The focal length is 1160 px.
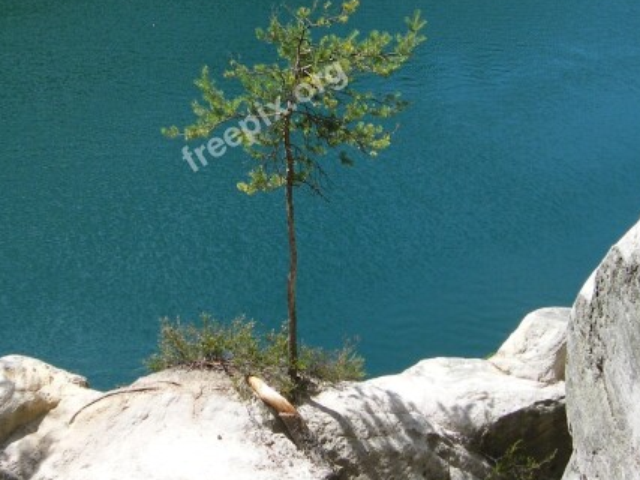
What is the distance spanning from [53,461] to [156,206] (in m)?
7.53

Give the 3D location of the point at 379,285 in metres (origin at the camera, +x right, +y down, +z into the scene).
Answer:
(0.84, 0.63, 16.37)

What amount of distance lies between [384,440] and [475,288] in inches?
254

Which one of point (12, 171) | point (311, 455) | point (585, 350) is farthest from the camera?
point (12, 171)

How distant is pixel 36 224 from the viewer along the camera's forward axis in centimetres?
1684

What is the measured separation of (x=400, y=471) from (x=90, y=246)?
24.9ft

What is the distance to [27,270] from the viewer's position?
15967 millimetres

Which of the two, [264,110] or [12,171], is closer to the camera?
[264,110]

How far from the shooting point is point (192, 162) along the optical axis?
18489 mm

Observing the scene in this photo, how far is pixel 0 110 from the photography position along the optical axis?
19605mm

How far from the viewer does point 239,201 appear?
57.8 feet

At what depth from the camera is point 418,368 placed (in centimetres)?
1183

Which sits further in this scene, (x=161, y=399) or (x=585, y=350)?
(x=161, y=399)

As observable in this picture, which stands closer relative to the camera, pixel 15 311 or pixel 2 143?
pixel 15 311

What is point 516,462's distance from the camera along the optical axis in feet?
35.6

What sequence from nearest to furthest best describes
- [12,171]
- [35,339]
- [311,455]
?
[311,455]
[35,339]
[12,171]

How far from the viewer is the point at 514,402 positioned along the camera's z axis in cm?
1091

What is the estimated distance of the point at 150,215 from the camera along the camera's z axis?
678 inches

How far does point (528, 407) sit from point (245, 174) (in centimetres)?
836

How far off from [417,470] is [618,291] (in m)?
3.63

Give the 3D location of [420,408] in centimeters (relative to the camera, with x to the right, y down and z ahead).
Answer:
(92, 154, 1084)

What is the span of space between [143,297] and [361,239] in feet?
11.3

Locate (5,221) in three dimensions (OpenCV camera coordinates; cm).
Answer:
(-458, -27, 1689)
